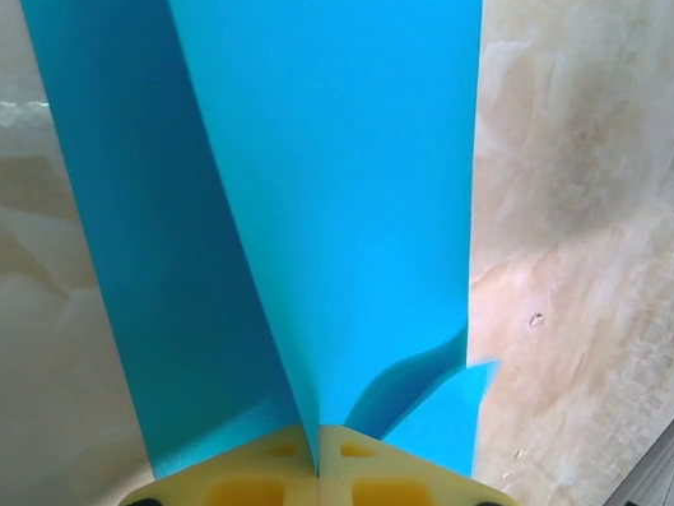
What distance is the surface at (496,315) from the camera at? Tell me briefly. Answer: Approximately 0.168 m.
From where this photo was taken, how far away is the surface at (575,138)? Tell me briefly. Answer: Looks like 0.172 m.
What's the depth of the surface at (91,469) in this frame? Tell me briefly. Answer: Roughly 0.080 m from the viewpoint.
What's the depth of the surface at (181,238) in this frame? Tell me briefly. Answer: Estimated at 0.079 m.
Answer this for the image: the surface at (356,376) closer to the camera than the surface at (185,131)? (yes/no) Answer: No.
